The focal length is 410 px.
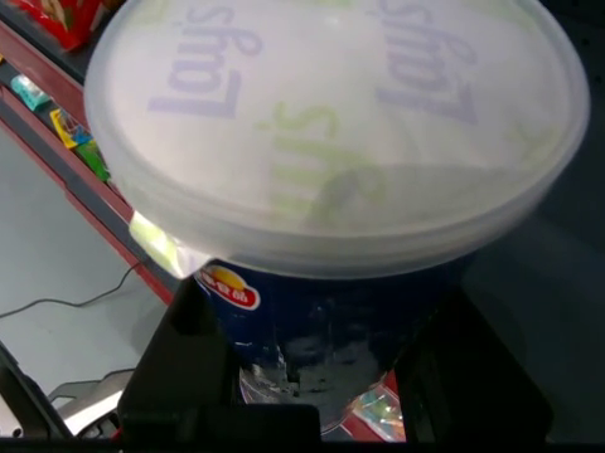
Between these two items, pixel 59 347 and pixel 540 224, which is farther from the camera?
pixel 59 347

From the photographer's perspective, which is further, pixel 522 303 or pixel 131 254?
pixel 131 254

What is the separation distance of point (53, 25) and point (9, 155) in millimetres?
1262

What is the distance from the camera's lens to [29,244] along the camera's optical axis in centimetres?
128.6

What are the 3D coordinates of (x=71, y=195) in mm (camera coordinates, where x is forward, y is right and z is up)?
(1299, -753, 100)

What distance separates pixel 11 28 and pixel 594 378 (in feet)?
2.047

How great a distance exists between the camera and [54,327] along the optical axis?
3.922 feet

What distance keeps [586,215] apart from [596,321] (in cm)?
7.8

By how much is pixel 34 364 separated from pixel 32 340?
0.072 meters

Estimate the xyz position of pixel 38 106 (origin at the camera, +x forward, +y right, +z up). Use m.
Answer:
(0.913, -0.609, 0.278)

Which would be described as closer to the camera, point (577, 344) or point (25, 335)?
point (577, 344)

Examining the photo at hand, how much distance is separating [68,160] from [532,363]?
95.2cm

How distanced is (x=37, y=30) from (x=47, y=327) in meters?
1.037

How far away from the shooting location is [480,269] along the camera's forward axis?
11.49 inches

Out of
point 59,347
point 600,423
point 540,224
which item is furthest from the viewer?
point 59,347

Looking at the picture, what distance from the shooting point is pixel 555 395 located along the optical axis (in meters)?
0.255

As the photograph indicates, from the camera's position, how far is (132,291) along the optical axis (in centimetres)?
122.0

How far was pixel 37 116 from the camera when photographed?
35.60 inches

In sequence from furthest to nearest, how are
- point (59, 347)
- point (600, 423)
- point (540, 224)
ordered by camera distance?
point (59, 347) > point (540, 224) > point (600, 423)

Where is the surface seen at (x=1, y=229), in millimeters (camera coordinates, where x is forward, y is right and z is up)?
(1304, -995, -10)

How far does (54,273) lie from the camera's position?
1.251 metres

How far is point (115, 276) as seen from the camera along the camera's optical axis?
123.9cm

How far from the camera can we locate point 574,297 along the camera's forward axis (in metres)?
0.282
